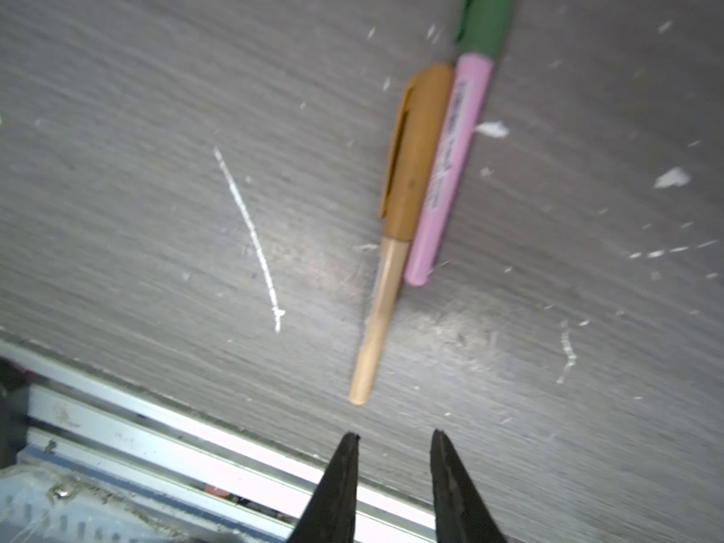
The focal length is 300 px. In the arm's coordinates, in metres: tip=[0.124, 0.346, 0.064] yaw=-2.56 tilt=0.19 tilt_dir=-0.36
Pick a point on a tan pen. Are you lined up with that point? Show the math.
Tan pen: at (381, 319)
Going straight down, the gripper lands at: (408, 348)
Error right in the image ~ -0.011 m
Error up in the image ~ 0.019 m
Image right, in the arm's axes = (cos(yaw), sin(yaw)) = (cos(-2.56), sin(-2.56)) = (-0.836, -0.549)
Image up, in the arm's axes = (-sin(yaw), cos(yaw)) = (0.549, -0.836)
Move = error right * image right + error up * image up = -0.011 * (-0.836, -0.549) + 0.019 * (0.549, -0.836) = (0.020, -0.010) m
New position = tip + move = (0.124, 0.346) + (0.020, -0.010) = (0.144, 0.336) m
Length of the move = sqrt(0.020**2 + (-0.010)**2) = 0.022 m
Lined up (within 0.02 m)? 0.022 >= 0.02, so no
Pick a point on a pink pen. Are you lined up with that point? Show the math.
Pink pen: at (445, 173)
Going straight down, the gripper lands at: (408, 348)
Error right in the image ~ 0.014 m
Error up in the image ~ 0.077 m
Image right, in the arm's axes = (cos(yaw), sin(yaw)) = (cos(-2.56), sin(-2.56)) = (-0.836, -0.549)
Image up, in the arm's axes = (-sin(yaw), cos(yaw)) = (0.549, -0.836)
Move = error right * image right + error up * image up = 0.014 * (-0.836, -0.549) + 0.077 * (0.549, -0.836) = (0.031, -0.072) m
New position = tip + move = (0.124, 0.346) + (0.031, -0.072) = (0.155, 0.274) m
Length of the move = sqrt(0.031**2 + (-0.072)**2) = 0.078 m
Lined up (within 0.02 m)? 0.078 >= 0.02, so no
